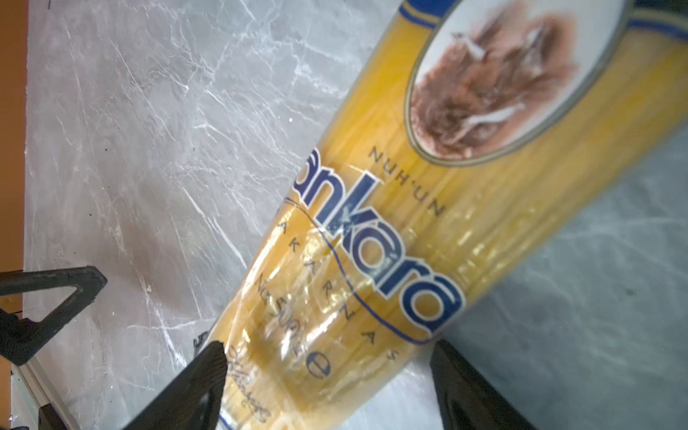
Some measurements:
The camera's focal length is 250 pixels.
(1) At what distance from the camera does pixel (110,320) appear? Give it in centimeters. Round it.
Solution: 24 cm
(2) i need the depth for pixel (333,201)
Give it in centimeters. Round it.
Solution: 9 cm
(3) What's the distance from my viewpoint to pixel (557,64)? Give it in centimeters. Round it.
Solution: 6 cm
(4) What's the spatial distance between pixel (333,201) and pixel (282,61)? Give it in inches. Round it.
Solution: 4 in
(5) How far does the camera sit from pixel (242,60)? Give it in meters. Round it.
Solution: 0.15 m
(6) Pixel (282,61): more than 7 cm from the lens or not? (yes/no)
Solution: Yes
